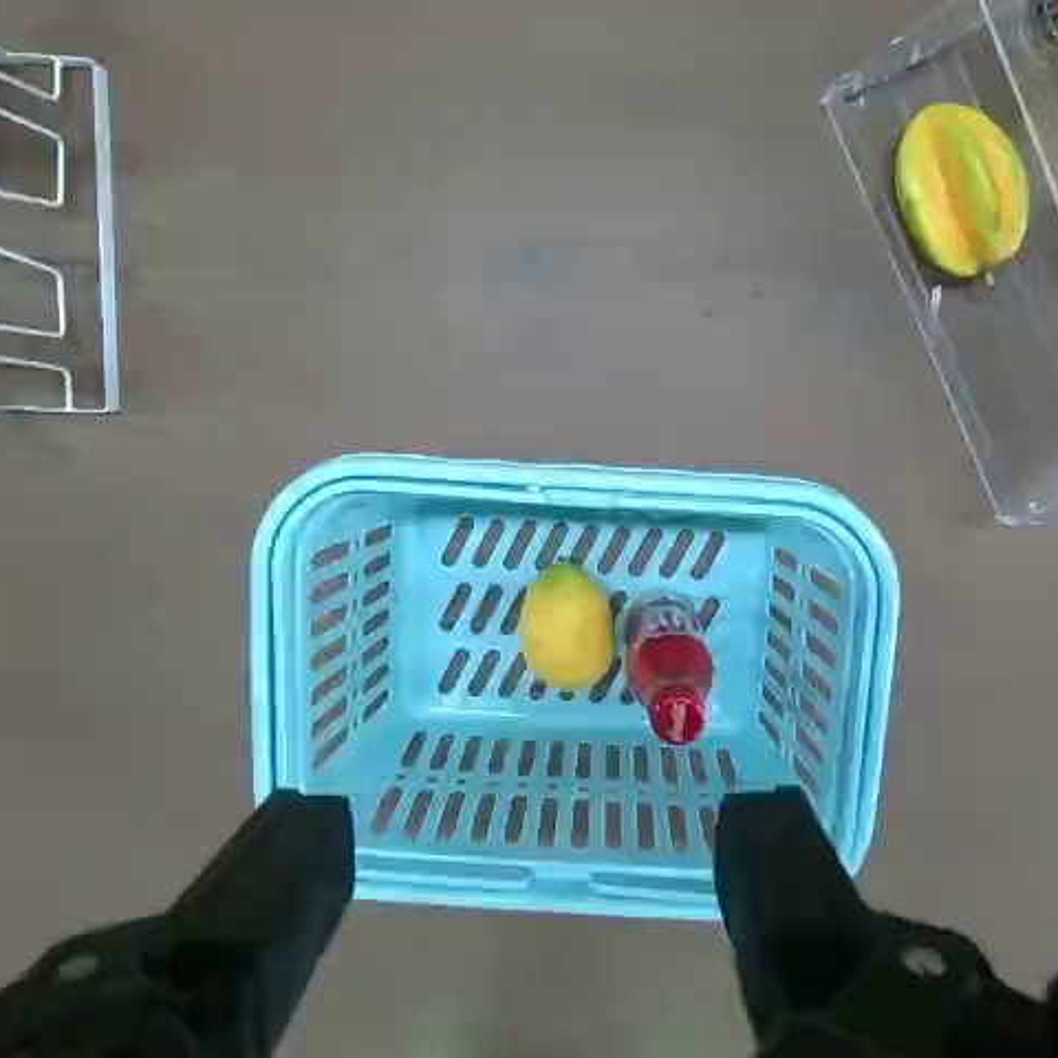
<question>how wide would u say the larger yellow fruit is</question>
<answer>7.7 centimeters</answer>
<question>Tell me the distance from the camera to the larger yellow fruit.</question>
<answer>50.1 centimeters</answer>
